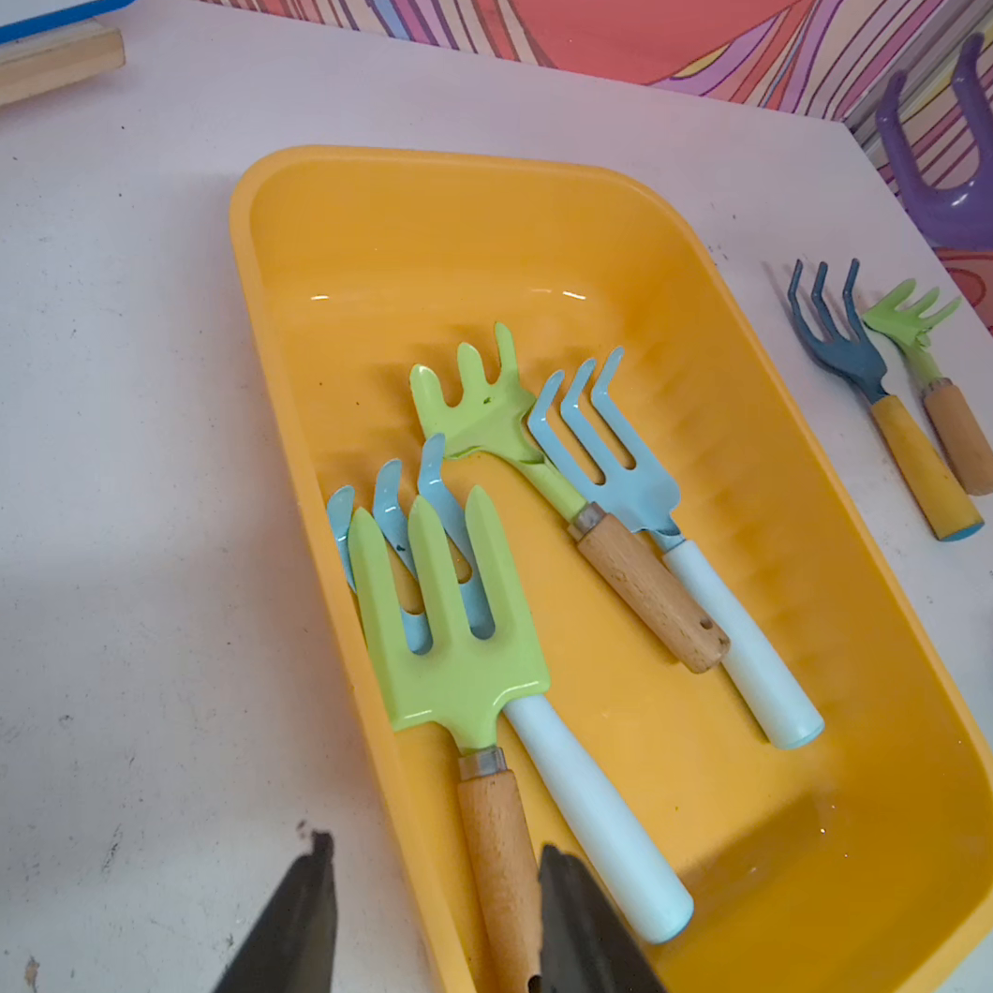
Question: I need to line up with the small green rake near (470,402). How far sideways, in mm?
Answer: 20 millimeters to the right

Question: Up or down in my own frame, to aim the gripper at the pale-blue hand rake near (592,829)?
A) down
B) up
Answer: A) down

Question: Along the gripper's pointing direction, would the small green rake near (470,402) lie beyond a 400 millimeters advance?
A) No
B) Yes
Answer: A) No

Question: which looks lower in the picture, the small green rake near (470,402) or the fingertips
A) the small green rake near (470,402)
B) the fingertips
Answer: B) the fingertips

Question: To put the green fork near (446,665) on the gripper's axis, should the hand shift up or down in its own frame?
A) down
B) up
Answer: A) down

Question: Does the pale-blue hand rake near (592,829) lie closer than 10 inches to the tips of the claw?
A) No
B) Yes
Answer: B) Yes

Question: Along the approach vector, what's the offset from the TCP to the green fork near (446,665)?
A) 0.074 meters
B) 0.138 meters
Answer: B) 0.138 meters

